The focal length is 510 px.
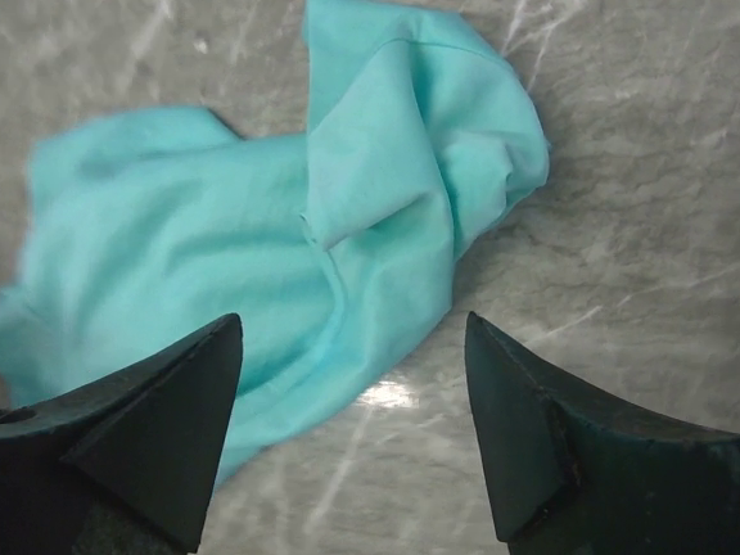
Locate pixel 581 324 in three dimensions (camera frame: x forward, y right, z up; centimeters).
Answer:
(26.9, 11.3, -2.5)

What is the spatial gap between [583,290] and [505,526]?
0.19 m

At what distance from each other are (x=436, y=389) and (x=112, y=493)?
23.2cm

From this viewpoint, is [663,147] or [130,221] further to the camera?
[130,221]

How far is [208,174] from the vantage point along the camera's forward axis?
277mm

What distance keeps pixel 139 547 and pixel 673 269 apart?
0.862 feet

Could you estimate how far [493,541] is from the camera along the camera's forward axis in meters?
0.29

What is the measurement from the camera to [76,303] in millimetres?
320

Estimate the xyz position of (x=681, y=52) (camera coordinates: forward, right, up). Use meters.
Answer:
(0.251, 0.158, 0.114)

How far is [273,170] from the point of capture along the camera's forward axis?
0.27m

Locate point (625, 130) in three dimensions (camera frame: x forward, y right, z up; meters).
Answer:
(0.260, 0.133, 0.077)

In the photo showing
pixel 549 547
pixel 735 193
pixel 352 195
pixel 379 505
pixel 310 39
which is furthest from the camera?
pixel 379 505

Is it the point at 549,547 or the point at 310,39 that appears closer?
the point at 549,547

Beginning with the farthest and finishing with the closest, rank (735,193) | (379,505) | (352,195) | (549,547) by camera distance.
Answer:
(379,505), (735,193), (352,195), (549,547)

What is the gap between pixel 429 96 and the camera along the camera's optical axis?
242 millimetres

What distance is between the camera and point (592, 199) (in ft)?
0.87

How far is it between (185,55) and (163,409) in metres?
0.31

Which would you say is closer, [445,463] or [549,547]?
[549,547]

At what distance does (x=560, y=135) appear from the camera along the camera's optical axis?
0.27 metres

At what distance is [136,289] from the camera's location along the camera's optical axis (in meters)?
0.31

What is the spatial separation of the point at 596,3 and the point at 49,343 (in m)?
0.40

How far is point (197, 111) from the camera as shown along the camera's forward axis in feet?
1.07

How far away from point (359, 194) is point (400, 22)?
99mm
